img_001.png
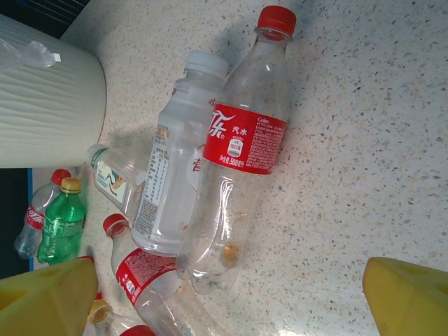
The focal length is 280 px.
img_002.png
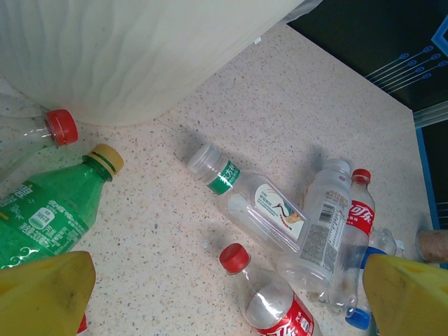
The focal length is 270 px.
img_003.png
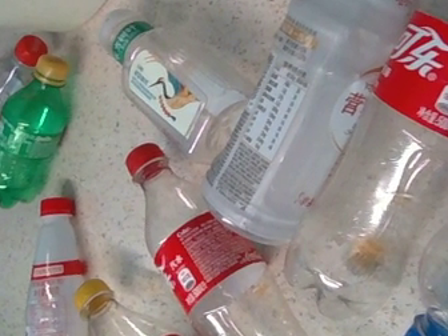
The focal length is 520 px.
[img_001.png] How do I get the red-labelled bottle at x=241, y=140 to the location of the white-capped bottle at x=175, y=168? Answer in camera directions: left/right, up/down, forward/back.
2.3 in to the left, then 0.8 in down, then 1.8 in forward.

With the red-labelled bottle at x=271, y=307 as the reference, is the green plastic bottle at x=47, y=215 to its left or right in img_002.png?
Left.

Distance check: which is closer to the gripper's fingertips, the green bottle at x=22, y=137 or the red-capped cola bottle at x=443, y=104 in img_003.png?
The red-capped cola bottle.

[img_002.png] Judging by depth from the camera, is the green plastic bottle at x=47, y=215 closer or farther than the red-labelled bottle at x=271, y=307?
Closer.

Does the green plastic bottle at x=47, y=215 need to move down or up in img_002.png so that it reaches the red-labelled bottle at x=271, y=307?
Down.

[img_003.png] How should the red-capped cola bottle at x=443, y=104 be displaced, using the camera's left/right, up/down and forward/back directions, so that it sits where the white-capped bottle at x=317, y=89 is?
1.9 in to the left, then 0.3 in up, then 1.6 in forward.

